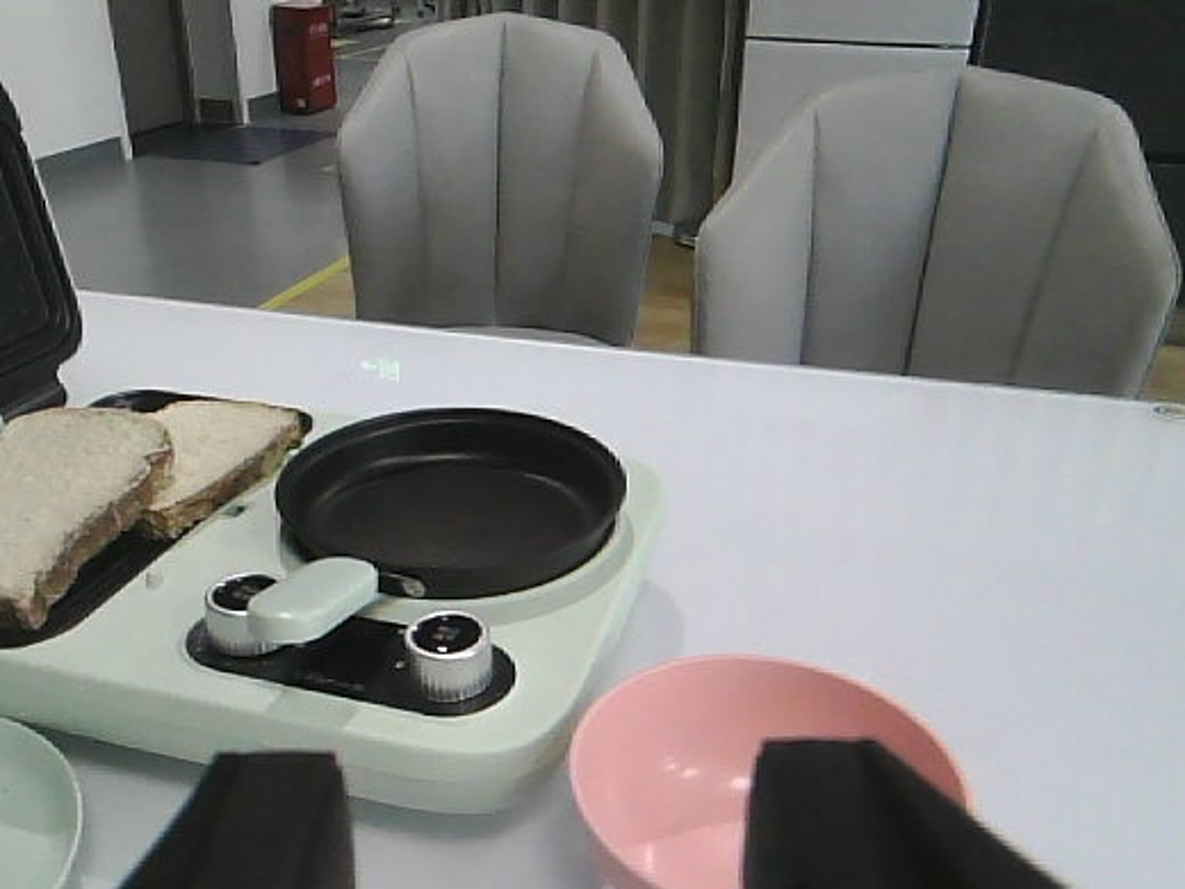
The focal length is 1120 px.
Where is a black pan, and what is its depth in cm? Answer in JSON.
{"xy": [466, 502], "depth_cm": 55.6}
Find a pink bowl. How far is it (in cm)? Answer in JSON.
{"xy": [662, 753], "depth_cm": 42.5}
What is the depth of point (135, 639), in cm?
44.6
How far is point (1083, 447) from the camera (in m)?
0.75
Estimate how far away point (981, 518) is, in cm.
66.2
